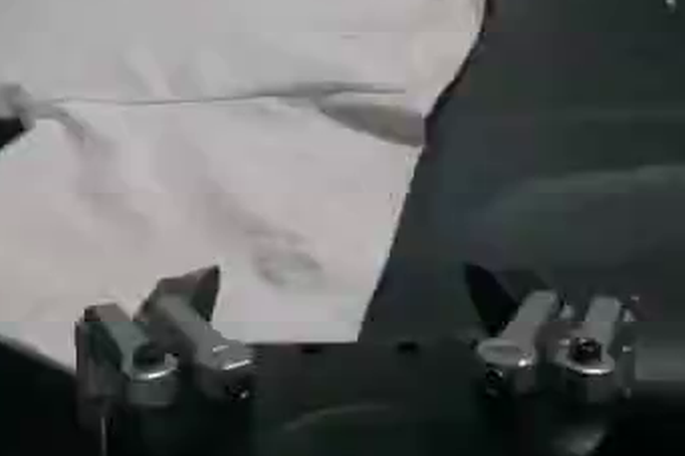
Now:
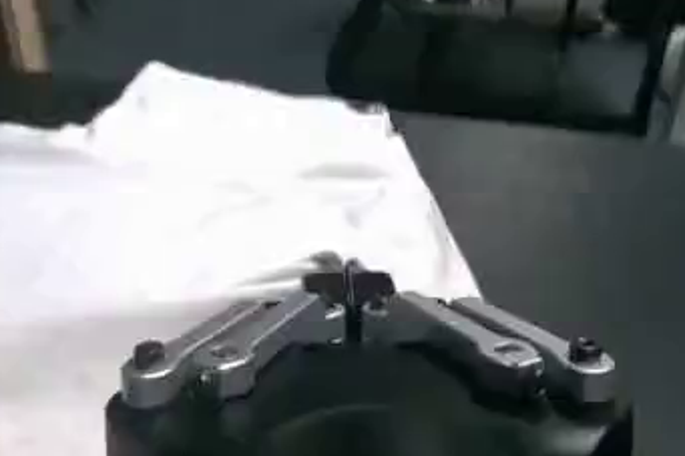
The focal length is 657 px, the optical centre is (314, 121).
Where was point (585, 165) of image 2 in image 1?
out of view
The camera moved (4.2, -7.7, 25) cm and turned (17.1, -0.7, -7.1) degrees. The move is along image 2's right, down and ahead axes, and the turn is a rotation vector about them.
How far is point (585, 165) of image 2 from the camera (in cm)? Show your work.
In image 1: out of view, so can't triangulate
Estimated depth ~ 41.1 cm
